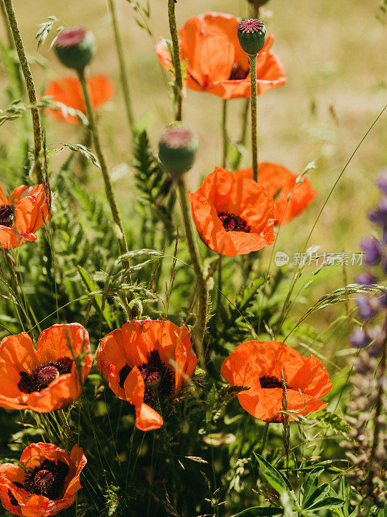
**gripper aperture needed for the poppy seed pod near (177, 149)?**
Approximately 2.2 centimetres

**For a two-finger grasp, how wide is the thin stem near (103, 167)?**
Approximately 0.4 centimetres

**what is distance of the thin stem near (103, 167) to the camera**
Approximately 52.1 centimetres

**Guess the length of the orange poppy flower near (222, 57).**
Approximately 10.9 centimetres

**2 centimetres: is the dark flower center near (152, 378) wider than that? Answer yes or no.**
Yes

